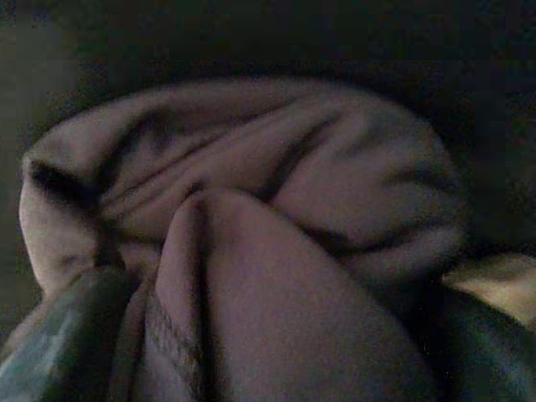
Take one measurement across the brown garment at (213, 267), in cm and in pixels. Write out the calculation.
Actual size ≈ 9.4 cm
Endpoints: (33, 267), (444, 267)
Apparent size = 444 − 33 = 411 px
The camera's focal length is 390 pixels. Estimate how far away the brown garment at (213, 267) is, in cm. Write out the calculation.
Distance = focal length × actual size ÷ apparent size = 390 × 9.4 ÷ 411 = 8.9 cm
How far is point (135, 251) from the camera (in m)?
0.094
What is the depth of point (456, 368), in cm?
7.3
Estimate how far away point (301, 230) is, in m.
0.076
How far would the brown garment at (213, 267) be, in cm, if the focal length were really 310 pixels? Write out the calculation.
Distance = focal length × actual size ÷ apparent size = 310 × 9.4 ÷ 411 = 7.1 cm
